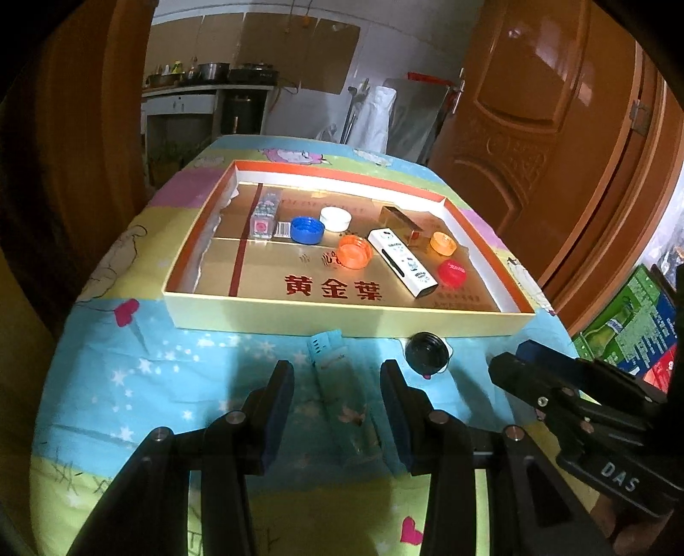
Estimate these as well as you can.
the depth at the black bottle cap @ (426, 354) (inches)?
Close to 6.5in.
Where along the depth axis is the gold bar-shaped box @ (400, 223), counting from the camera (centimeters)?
26.2cm.
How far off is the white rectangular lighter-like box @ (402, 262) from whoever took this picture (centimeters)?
Somewhere near 22.2cm.
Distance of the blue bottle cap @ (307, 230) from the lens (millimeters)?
It's about 222mm away.
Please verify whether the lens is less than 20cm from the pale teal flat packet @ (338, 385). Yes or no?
yes
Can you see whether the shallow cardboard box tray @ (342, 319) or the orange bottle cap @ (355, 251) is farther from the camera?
That would be the orange bottle cap.
